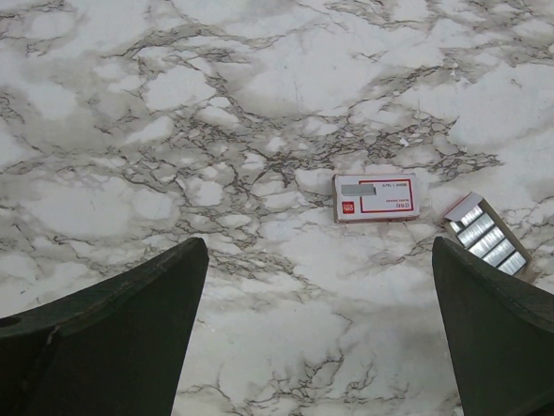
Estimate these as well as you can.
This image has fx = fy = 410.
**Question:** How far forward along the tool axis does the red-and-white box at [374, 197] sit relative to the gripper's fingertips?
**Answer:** around 12.8 centimetres

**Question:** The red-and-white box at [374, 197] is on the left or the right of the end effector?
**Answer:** right

